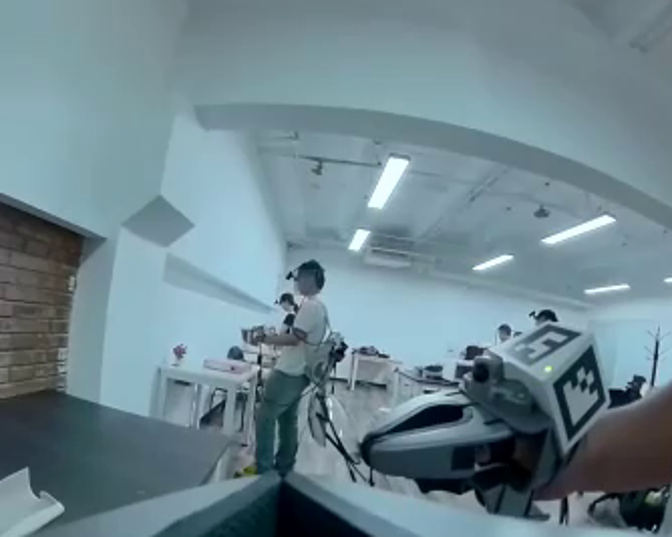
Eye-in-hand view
- Length of the straight line joining the surface at (43, 475) and the surface at (407, 113) (cm)?
- 175.8 cm
- Which of the surface at (43, 475) and the surface at (65, 469) is at the greater distance from the camera?
- the surface at (65, 469)
- What's the depth to the surface at (345, 497) (cm)?
- 7.8 cm
- How far away does the surface at (407, 113) sit from the point where this was shot (cm)?
- 134.6 cm
